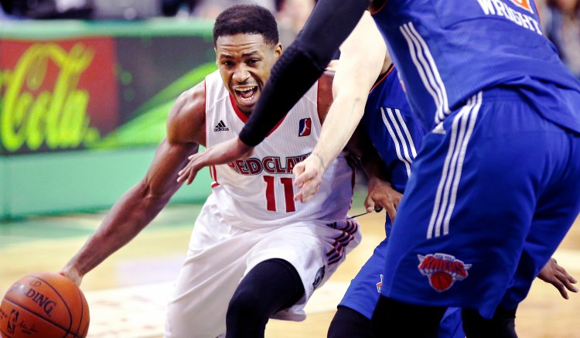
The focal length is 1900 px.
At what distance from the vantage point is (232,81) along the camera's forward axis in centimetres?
768

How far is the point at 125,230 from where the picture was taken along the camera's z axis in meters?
8.40

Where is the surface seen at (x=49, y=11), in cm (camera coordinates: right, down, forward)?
(-231, -152, 1828)

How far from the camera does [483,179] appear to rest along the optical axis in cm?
504

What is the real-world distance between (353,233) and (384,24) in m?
2.99

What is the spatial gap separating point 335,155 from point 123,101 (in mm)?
12566

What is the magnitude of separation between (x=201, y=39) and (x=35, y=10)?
1.91 metres

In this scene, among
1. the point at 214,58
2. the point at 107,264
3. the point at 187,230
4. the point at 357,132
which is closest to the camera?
the point at 357,132

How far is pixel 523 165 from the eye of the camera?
5.04 m

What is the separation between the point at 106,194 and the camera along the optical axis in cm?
1834

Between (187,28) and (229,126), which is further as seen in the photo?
(187,28)

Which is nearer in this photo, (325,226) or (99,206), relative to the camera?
(325,226)

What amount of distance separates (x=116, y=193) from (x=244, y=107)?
1071 cm

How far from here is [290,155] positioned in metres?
7.93

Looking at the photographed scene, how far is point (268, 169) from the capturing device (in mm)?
8008

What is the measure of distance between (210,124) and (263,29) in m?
0.53

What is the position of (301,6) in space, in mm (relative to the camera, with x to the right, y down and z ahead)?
(123, -1775, 20734)

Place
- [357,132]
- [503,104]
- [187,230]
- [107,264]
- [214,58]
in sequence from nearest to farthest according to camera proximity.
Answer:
[503,104] → [357,132] → [107,264] → [187,230] → [214,58]

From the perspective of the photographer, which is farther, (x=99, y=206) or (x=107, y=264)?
(x=99, y=206)

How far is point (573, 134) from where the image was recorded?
524cm

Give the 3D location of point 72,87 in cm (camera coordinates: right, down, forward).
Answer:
(-204, -77, 1781)

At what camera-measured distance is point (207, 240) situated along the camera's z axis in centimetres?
852

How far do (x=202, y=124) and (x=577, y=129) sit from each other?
310 centimetres
